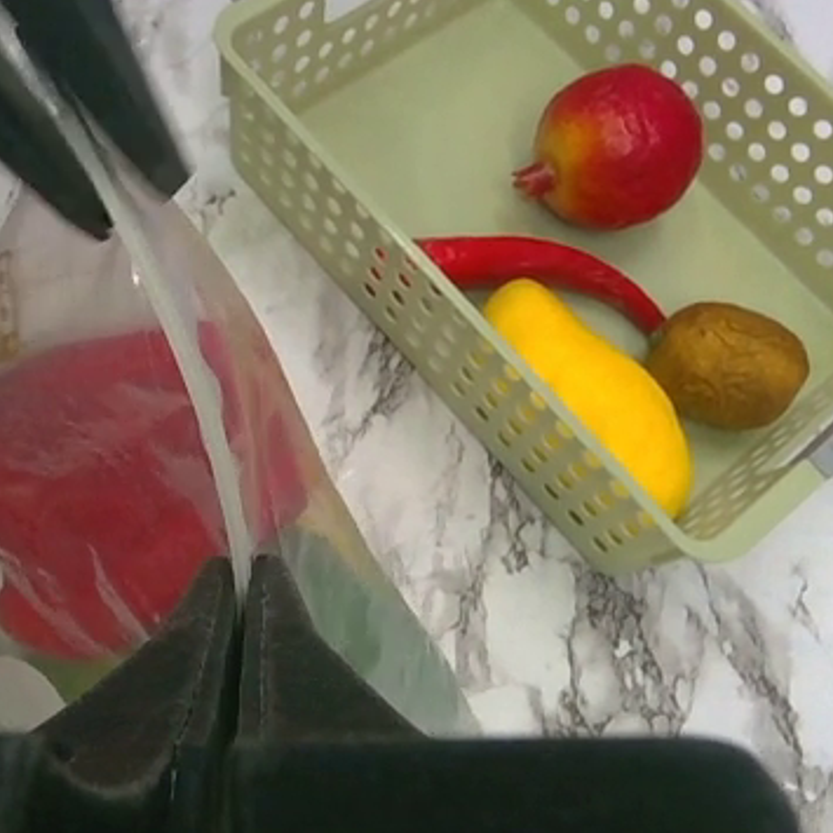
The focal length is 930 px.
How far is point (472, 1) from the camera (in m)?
0.488
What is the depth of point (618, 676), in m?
0.389
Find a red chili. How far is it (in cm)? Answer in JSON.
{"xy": [498, 259], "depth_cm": 41.6}
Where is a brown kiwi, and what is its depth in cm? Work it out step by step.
Position in the image: (733, 369)
Opposite edges: (658, 333), (792, 401)
Apparent size = √((792 - 658)² + (401 - 333)²) = 150 px
Physical size ≈ 6.4 cm
Distance = focal length × physical size / apparent size = 930 × 6.4 / 150 = 39.7 cm
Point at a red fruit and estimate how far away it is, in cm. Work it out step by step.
Position in the image: (618, 149)
Opposite edges: (544, 113), (689, 185)
Apparent size = √((689 - 544)² + (185 - 113)²) = 162 px
Physical size ≈ 7.2 cm
Distance = focal length × physical size / apparent size = 930 × 7.2 / 162 = 41.3 cm
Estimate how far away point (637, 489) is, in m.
0.329
